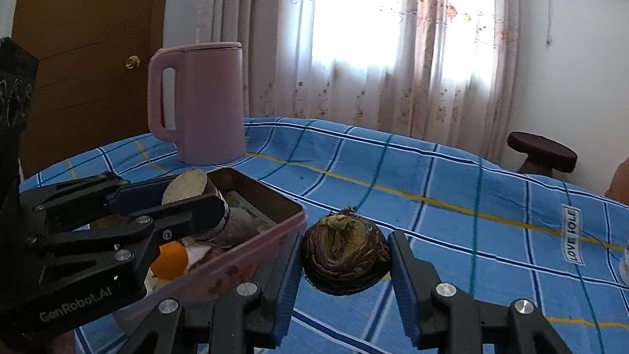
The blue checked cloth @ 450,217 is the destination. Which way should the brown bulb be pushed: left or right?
Right

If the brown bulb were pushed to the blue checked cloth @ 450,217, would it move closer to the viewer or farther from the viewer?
Farther

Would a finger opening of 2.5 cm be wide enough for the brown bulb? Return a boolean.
False

